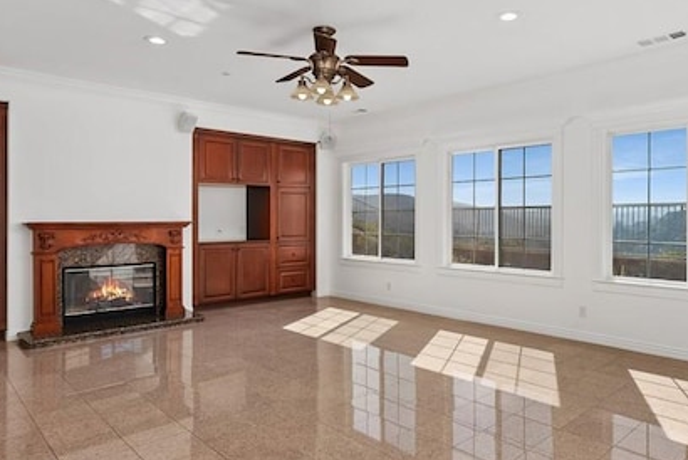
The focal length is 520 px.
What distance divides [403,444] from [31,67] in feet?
17.2

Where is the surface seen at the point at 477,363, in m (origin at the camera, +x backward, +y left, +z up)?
(-4.64, -1.22, -1.20)

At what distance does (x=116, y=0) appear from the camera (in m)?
3.87

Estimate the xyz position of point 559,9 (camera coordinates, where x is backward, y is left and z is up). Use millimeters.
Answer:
(-3711, -1611, 1644)

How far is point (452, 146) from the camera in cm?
664

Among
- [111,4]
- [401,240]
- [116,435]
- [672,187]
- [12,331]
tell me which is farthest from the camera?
[401,240]

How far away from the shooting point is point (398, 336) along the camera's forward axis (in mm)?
5724

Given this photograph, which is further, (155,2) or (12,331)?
(12,331)

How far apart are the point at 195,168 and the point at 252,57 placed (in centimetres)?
245

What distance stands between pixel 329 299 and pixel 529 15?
5.42 metres

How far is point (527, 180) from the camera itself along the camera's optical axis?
19.5ft

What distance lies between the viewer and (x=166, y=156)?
6868 millimetres

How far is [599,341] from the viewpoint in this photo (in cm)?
514

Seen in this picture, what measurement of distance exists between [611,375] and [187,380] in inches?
138

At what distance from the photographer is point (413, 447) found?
303 cm

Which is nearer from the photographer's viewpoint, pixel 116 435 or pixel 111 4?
pixel 116 435

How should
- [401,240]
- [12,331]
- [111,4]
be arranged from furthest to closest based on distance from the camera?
1. [401,240]
2. [12,331]
3. [111,4]

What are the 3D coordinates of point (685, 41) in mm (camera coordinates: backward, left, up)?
(-4268, -2992, 1653)

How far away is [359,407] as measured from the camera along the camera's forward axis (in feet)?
12.0

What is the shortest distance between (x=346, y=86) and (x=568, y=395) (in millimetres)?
2918

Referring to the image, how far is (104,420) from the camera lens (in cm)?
359

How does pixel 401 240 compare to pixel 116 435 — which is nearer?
pixel 116 435

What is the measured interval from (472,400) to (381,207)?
451 cm
